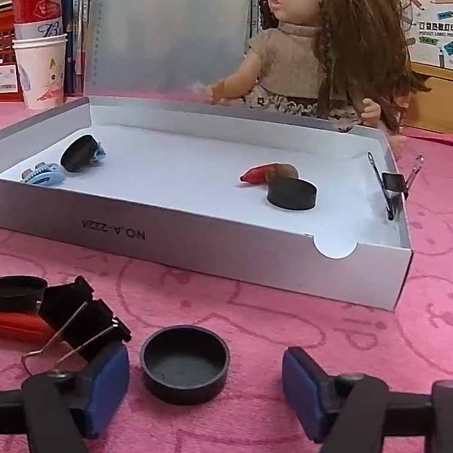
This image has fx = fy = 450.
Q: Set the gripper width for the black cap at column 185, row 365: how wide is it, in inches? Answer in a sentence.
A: That'd be about 1.3 inches.
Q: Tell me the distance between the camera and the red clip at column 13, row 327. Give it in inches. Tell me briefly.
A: Roughly 6.9 inches.
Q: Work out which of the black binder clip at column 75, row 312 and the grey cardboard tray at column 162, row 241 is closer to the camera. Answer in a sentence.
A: The black binder clip is closer.
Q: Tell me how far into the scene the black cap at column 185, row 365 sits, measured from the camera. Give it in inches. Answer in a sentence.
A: The camera is 6.5 inches from the black cap at column 185, row 365.
